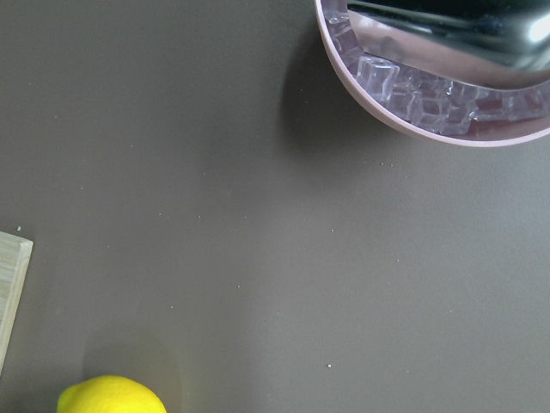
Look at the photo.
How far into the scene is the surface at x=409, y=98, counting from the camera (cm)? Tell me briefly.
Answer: Around 27.7 centimetres.
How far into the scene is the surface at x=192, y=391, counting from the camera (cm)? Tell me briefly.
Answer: Around 33.6 centimetres.
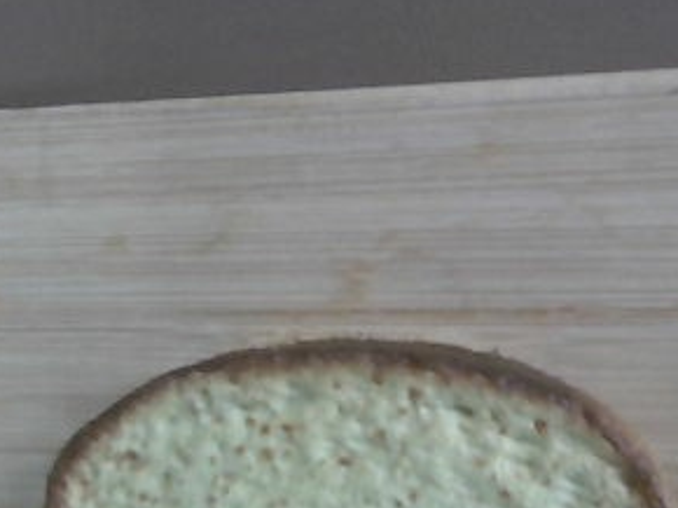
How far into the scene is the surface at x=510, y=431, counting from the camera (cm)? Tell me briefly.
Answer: Around 16.4 centimetres.
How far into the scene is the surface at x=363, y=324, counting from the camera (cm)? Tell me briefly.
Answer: Around 18.7 centimetres.
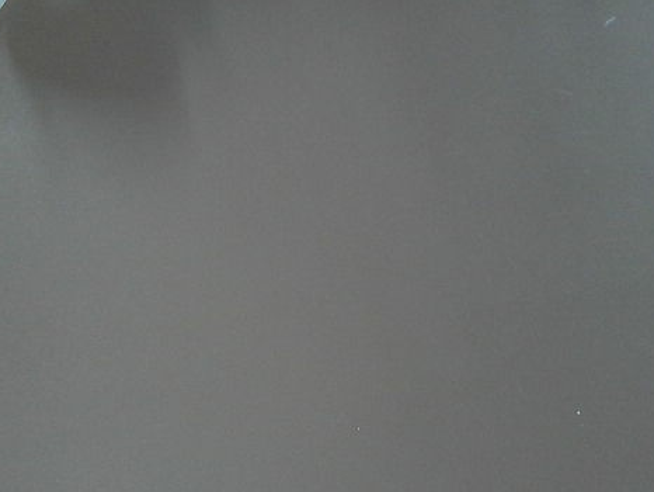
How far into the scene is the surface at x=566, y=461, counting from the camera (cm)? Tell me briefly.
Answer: Around 39.2 centimetres.
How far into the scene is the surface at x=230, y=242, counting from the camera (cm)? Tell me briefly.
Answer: Around 41.3 centimetres.
